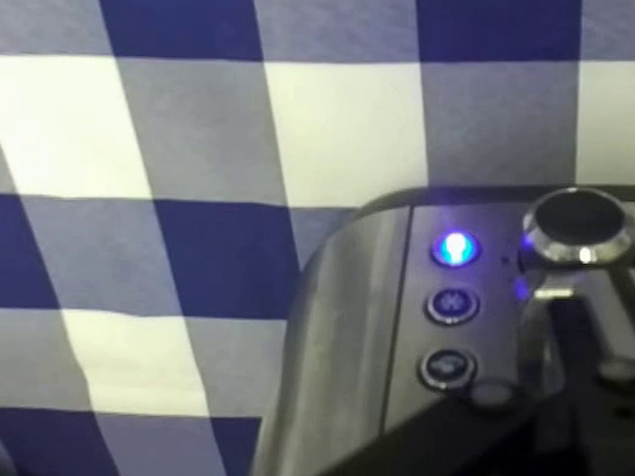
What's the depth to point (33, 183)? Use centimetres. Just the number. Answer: 27.8
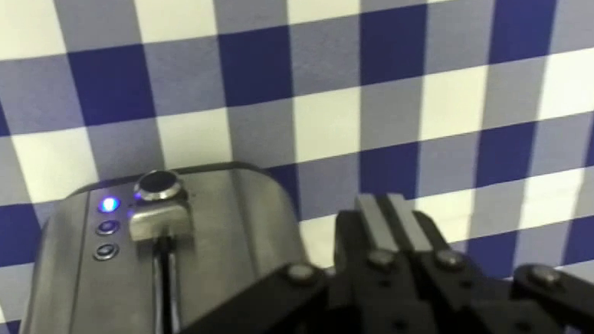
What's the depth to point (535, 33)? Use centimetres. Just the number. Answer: 34.4
